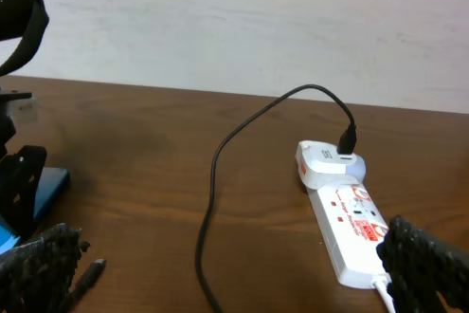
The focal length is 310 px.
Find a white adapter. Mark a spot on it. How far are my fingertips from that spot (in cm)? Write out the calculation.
Where the fingertips would meet: at (223, 254), depth ≈ 9.5 cm
White adapter: at (353, 228), depth ≈ 29.4 cm
Ahead = object depth − fingertip depth = 29.4 − 9.5 = 19.9 cm
Right of the fingertips ≈ 12.5 cm
Down from the fingertips ≈ 4.9 cm
Straight-line distance = √(ahead² + right² + down²) = √(19.9² + 12.5² + 4.9²) = 24.0 cm
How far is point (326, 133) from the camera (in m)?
0.500
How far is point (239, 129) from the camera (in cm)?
48.3
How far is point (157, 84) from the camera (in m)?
0.599
